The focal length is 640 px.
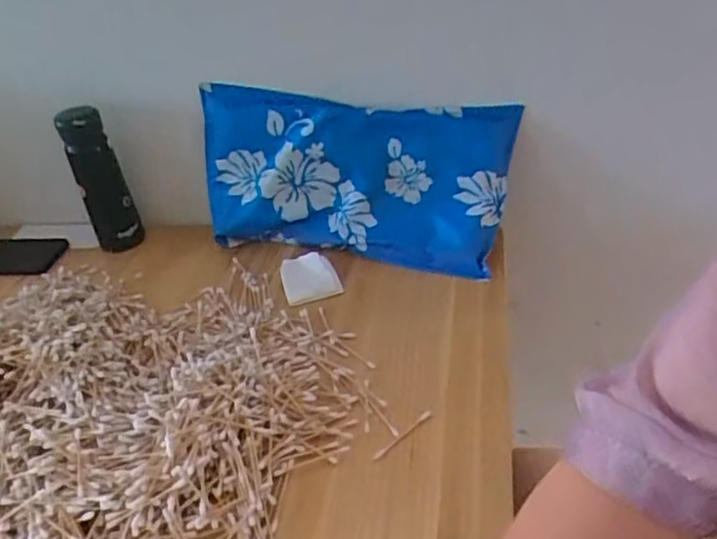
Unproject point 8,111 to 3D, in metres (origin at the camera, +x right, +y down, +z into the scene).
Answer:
(-0.419, -0.189, 0.768)

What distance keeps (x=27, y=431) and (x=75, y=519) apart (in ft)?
0.36

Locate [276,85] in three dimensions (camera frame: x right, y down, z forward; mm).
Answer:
(-88, -197, 687)

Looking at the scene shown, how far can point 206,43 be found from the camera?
553 millimetres

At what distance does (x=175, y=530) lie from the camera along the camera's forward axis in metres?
0.50

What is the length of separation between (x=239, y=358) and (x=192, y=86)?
0.943ft

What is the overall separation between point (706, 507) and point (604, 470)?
0.05 meters

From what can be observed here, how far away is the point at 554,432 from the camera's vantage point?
0.81m

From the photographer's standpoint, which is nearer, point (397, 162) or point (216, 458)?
point (216, 458)

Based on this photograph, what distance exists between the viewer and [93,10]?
0.52 metres

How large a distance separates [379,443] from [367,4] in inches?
16.56

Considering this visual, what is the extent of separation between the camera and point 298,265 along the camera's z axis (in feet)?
2.36

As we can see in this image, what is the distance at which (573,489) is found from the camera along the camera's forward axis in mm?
354

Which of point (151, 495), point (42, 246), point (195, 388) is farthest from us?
point (42, 246)

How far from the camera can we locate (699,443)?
0.31 m

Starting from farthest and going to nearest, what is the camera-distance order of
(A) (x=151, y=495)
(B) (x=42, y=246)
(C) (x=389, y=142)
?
(B) (x=42, y=246), (C) (x=389, y=142), (A) (x=151, y=495)

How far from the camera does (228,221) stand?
2.451 ft

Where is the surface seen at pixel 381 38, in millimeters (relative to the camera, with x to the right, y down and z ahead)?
(26, -259, 721)

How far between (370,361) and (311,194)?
20.9 centimetres

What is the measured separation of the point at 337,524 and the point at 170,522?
13.0 cm

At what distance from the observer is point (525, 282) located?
76.1 cm

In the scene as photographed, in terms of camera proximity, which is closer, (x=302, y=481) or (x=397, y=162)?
(x=302, y=481)

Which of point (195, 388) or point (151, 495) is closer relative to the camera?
point (151, 495)
